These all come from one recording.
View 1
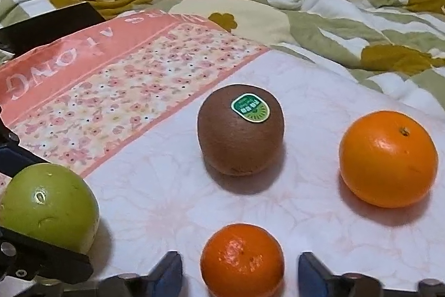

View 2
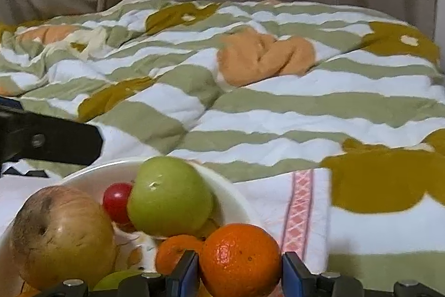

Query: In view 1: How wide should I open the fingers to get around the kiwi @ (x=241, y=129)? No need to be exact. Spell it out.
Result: Fifty-one millimetres
